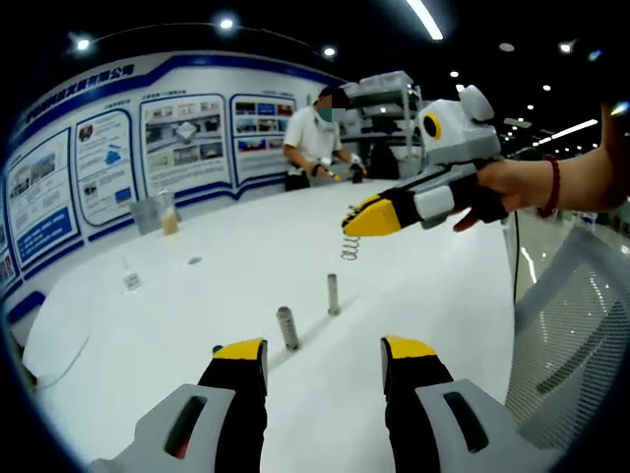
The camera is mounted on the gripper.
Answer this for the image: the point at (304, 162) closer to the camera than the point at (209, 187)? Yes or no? Yes
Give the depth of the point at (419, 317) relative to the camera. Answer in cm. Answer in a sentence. The camera is separated from the point at (419, 317) by 23.6 centimeters.
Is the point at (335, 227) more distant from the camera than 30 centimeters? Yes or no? Yes
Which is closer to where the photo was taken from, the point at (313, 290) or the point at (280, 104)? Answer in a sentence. Depth-wise, of the point at (313, 290) and the point at (280, 104), the nearer is the point at (313, 290).
